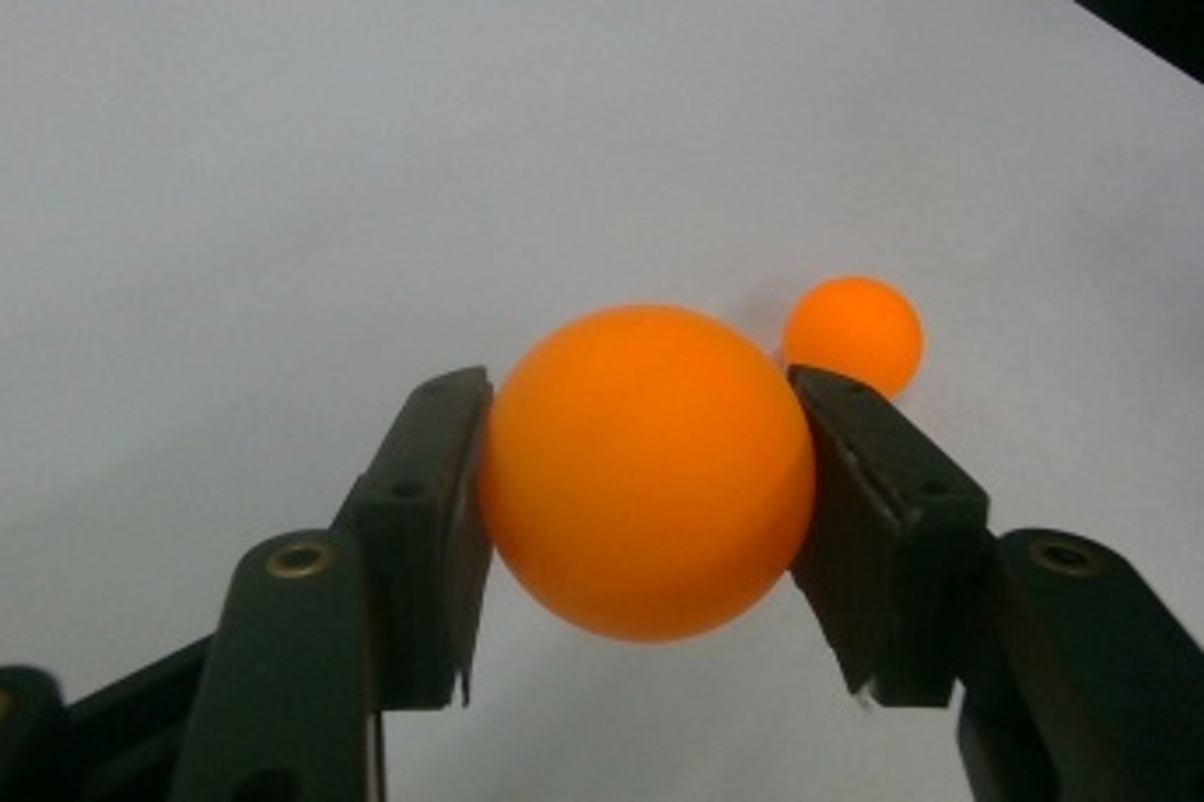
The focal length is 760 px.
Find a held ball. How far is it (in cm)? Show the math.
Position in the image: (855, 334)
Opposite edges: (797, 308), (923, 353)
Size in pixels = √((923 - 797)² + (353 - 308)²) = 134 px
Physical size ≈ 3.7 cm
Depth = focal length × physical size / size in pixels = 760 × 3.7 / 134 = 21.0 cm
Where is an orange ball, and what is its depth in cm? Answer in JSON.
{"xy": [645, 471], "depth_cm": 6.8}
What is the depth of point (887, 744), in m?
0.190
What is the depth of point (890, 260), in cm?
28.3
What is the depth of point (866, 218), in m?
0.292
